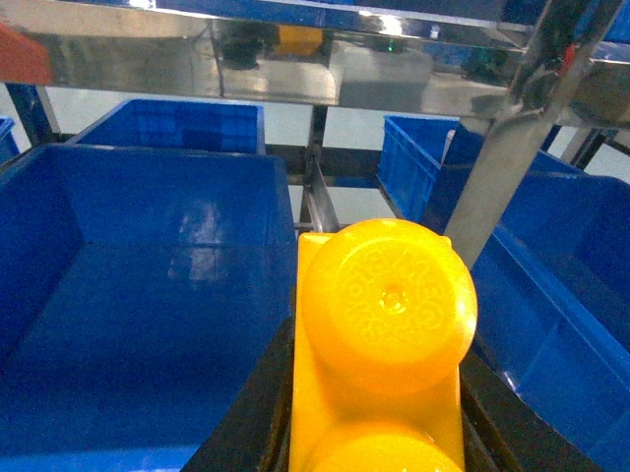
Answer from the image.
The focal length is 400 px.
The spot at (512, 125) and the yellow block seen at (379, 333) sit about 205 millimeters from each other.
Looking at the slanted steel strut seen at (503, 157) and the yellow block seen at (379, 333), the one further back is the slanted steel strut.
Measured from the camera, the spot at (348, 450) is 62 millimeters away.
